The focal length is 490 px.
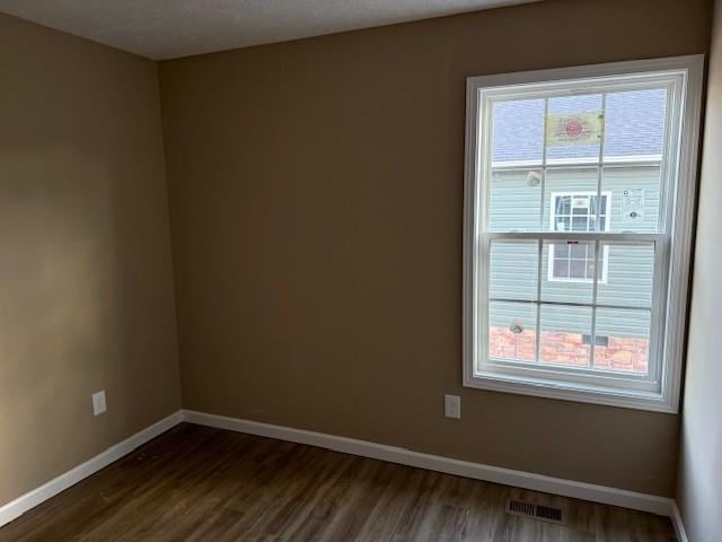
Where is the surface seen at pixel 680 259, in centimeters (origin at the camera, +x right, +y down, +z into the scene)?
(136, -5, 208)

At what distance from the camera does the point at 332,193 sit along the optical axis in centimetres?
271

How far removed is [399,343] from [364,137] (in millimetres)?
1123

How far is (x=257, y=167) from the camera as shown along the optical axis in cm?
287

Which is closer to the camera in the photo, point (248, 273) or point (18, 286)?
point (18, 286)

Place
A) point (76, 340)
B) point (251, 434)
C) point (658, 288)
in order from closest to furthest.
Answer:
point (658, 288) < point (76, 340) < point (251, 434)

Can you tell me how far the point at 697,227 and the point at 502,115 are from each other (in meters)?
0.98

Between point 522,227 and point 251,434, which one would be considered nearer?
point 522,227

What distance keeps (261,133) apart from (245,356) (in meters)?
1.37

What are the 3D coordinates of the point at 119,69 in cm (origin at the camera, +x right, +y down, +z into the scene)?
(-136, -113, 276)

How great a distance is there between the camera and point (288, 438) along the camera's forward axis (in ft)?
9.95

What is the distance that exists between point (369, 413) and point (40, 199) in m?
2.03

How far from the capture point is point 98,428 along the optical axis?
274 cm

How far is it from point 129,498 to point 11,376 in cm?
82

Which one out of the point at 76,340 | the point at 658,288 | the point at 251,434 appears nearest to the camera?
the point at 658,288

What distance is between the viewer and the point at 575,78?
2164mm

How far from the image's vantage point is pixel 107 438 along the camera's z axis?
110 inches

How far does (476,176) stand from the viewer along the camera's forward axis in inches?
94.1

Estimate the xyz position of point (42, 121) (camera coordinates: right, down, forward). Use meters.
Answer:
(-1.54, -0.72, 2.37)

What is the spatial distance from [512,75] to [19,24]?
228 centimetres

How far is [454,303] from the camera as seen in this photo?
2520mm

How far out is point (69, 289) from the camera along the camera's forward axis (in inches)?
101

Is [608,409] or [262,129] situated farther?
[262,129]
